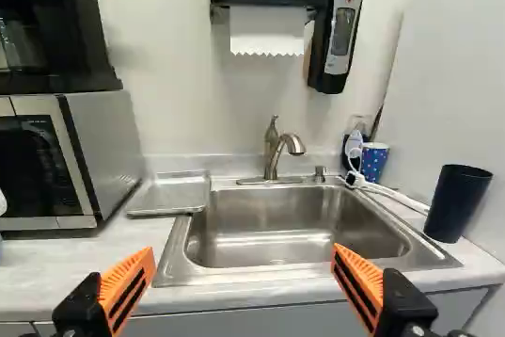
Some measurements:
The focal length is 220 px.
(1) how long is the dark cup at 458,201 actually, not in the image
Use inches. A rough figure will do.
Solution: Roughly 7 in.
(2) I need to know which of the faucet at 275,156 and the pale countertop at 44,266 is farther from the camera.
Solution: It would be the faucet.
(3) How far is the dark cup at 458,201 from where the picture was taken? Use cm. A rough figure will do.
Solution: About 48 cm from the camera.
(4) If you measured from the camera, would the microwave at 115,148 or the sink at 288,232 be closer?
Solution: Looks like the microwave.
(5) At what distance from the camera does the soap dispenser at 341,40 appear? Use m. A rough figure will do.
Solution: Approximately 0.69 m.
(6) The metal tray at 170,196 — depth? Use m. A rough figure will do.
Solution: The camera is 0.73 m from the metal tray at 170,196.
